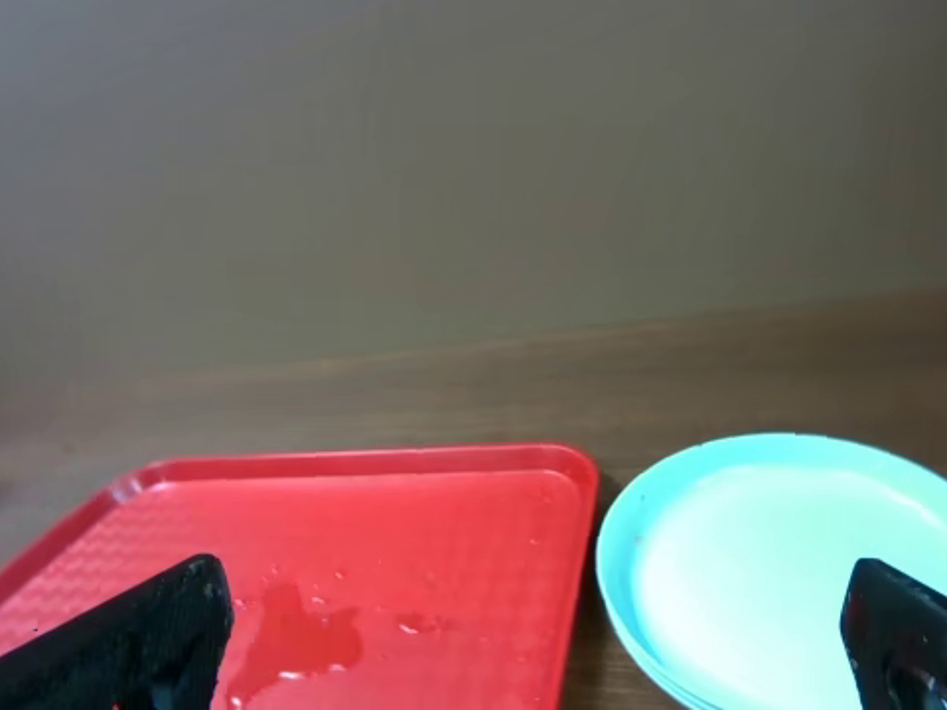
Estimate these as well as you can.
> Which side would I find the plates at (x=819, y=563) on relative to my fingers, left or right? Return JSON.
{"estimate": "right"}
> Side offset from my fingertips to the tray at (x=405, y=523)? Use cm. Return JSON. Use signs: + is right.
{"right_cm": -8.7}
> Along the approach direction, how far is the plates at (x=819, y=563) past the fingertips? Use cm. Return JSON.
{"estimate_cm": 17.1}
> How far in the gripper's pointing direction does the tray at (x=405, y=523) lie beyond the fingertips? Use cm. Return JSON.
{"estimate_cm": 25.8}
